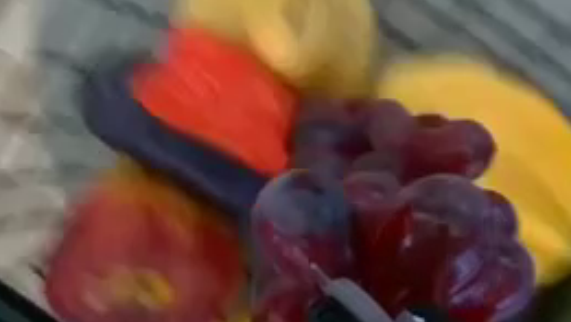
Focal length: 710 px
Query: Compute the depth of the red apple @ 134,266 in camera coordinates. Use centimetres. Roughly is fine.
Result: 24 cm
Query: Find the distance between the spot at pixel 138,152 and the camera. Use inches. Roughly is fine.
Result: 9 in
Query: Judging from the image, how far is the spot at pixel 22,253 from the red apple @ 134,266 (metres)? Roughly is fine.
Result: 0.13 m
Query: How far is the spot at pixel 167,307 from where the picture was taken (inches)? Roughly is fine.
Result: 9 in
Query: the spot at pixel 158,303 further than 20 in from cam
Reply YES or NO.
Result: NO
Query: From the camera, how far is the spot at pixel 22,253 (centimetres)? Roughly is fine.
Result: 34 cm
